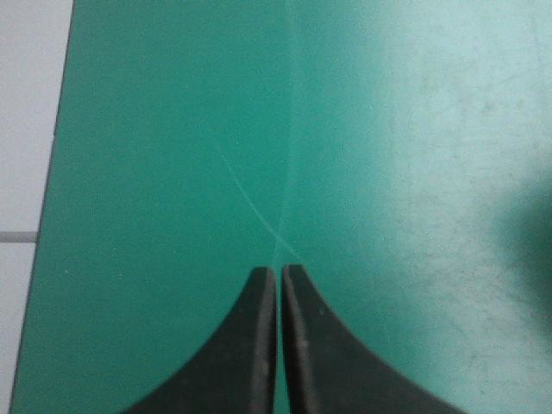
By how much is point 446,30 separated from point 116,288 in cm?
29.3

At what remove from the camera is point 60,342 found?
0.32 metres

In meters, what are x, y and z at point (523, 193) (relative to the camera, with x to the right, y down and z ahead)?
(0.149, 0.005, 0.255)

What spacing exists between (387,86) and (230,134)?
0.380ft

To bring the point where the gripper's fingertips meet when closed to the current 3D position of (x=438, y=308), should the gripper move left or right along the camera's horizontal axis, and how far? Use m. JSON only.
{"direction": "right", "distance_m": 0.095}

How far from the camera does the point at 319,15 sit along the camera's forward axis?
31.8 cm

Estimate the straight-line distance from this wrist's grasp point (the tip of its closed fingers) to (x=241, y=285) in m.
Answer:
0.17

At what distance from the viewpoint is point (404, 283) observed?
10.21 inches

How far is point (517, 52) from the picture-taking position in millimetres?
275

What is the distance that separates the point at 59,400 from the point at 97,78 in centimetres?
24.9

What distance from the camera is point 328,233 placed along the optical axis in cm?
28.0

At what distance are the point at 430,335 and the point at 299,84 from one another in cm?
18.7

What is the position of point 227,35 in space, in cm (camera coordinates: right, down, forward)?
(-3.5, -11.8, 33.6)

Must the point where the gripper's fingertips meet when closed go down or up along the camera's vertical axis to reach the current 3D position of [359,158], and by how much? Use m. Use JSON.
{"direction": "up", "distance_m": 0.050}

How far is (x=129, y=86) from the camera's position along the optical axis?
0.35 m

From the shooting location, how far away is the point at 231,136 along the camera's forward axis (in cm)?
31.5

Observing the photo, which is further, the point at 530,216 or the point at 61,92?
the point at 61,92

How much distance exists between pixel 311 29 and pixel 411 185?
138 millimetres

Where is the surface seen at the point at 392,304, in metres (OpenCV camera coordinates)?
(0.073, 0.072, 0.258)

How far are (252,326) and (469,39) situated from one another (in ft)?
0.89

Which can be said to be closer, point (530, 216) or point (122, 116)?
point (530, 216)

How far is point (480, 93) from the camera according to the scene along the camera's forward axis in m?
0.28

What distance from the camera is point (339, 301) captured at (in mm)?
268

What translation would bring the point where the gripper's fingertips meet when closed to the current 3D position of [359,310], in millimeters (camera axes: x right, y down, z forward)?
(52, 45, 144)
